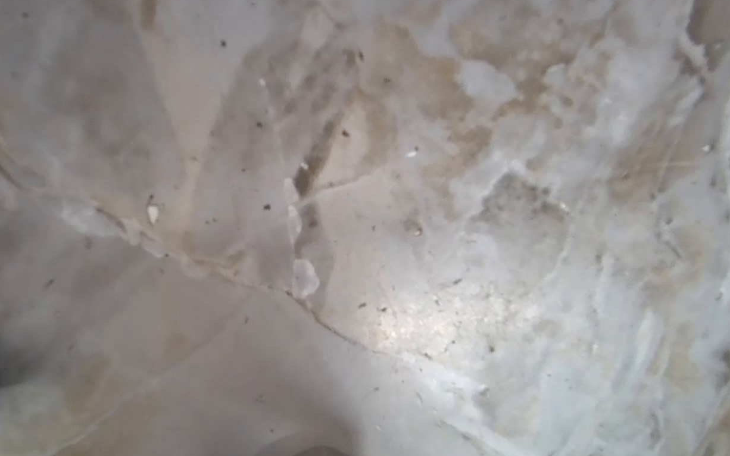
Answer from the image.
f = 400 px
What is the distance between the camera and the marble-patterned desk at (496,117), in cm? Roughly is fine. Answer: Estimated at 10 centimetres.
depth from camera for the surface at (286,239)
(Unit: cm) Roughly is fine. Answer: 9 centimetres or so.
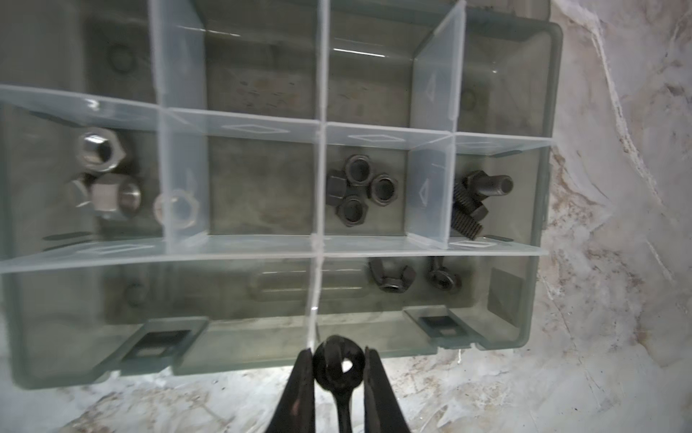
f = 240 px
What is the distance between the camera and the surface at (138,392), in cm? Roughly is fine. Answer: Estimated at 18 centimetres.
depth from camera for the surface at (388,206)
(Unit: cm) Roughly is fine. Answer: 19 centimetres or so.
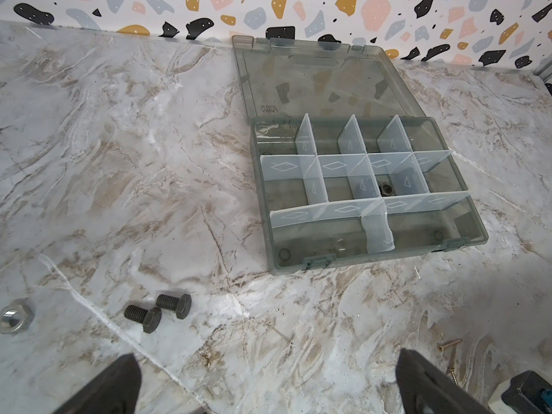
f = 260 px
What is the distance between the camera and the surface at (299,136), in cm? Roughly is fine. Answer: Estimated at 39 centimetres.
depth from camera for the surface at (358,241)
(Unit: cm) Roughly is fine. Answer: 37 centimetres or so.
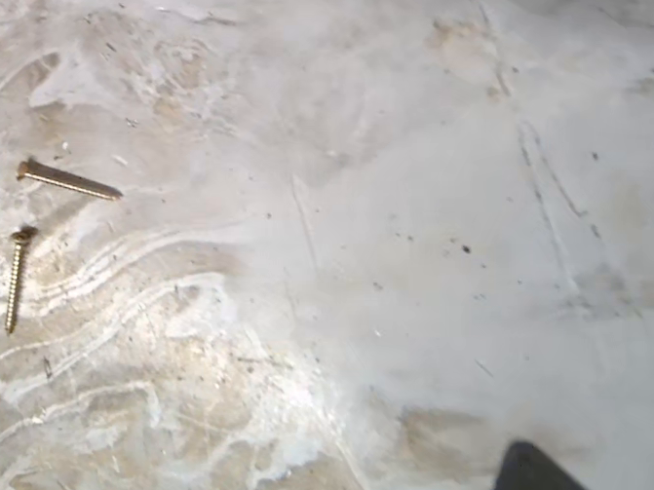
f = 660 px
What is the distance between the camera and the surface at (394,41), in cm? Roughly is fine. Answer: Estimated at 21 centimetres.
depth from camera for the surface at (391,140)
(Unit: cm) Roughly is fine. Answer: 22 centimetres or so.
